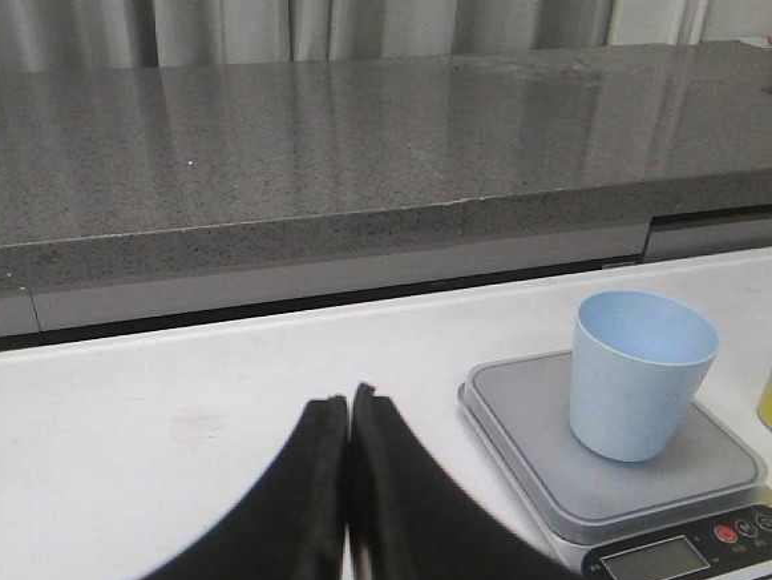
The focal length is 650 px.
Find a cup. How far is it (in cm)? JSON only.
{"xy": [629, 405], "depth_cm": 36.1}
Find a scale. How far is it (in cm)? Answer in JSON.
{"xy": [670, 528], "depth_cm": 37.0}
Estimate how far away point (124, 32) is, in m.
1.011
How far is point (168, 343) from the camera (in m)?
0.555
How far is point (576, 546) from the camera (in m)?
0.364
